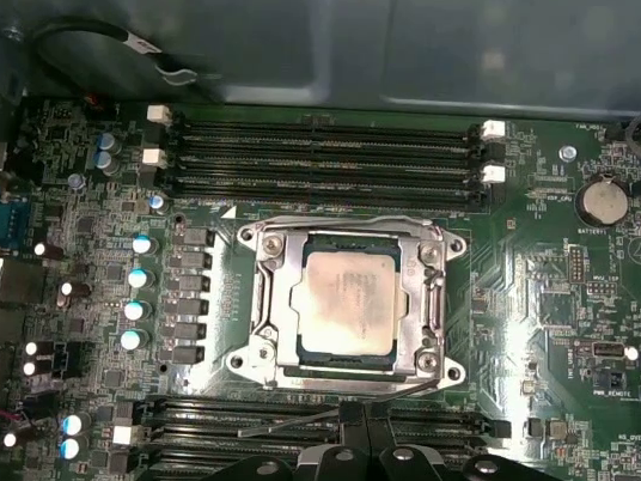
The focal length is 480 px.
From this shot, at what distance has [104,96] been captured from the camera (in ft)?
0.74

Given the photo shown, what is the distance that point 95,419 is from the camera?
0.671ft

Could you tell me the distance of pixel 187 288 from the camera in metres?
0.21

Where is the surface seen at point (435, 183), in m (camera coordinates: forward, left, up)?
(0.212, -0.052, 0.026)

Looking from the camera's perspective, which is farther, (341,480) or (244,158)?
(244,158)

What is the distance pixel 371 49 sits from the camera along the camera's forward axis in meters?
0.18

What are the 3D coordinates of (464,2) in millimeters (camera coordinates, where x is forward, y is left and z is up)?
(149, -46, 76)

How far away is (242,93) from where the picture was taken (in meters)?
0.22

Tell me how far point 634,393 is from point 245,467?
0.589ft

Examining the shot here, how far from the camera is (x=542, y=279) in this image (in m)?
0.21

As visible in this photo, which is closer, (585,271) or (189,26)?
(189,26)

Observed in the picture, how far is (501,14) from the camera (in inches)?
6.03

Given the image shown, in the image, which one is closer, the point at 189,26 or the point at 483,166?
the point at 189,26

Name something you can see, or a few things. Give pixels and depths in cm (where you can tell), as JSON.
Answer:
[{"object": "thin wire locking lever", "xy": [285, 424]}, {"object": "coin battery", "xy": [605, 200], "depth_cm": 20.7}, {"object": "cpu cover", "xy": [429, 309], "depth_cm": 20.2}]

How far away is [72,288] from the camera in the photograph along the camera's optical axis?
0.664 feet

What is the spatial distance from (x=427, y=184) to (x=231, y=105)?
9.9 cm

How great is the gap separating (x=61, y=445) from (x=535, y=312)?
0.21m

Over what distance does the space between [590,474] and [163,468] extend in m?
0.18
